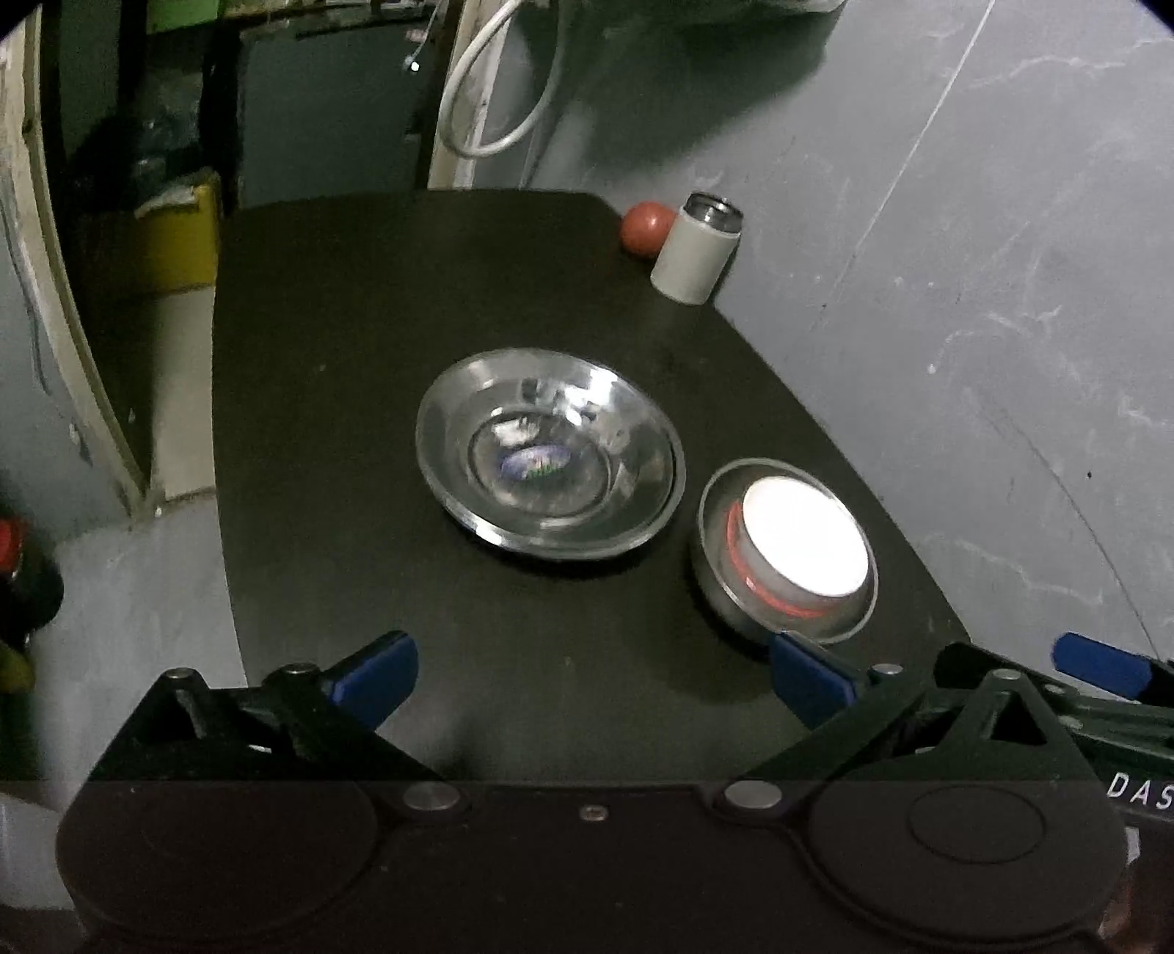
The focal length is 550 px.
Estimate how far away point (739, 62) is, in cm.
41.8
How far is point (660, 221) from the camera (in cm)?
52.7
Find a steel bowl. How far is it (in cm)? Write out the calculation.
Position in the image: (544, 452)
Edge pixels: (417, 424), (683, 486)
Size in pixels = sqrt((683 - 417)^2 + (486 - 424)^2) = 273 px
Actual size ≈ 16.3 cm
Depth = focal length * actual size / size in pixels = 550 * 16.3 / 273 = 32.8 cm
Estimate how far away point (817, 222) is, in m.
0.425
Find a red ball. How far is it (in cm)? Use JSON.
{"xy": [646, 227], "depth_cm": 53.1}
